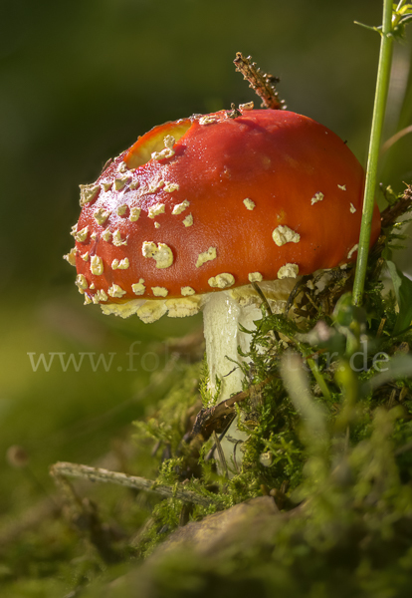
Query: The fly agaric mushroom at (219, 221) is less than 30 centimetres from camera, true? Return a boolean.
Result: True
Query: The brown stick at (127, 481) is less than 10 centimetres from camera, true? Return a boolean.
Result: False
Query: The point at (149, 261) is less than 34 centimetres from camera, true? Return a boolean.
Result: True
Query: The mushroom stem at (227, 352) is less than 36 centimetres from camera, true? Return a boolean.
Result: True
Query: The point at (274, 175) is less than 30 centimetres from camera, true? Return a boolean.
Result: True
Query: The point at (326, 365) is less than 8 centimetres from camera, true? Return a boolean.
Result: False
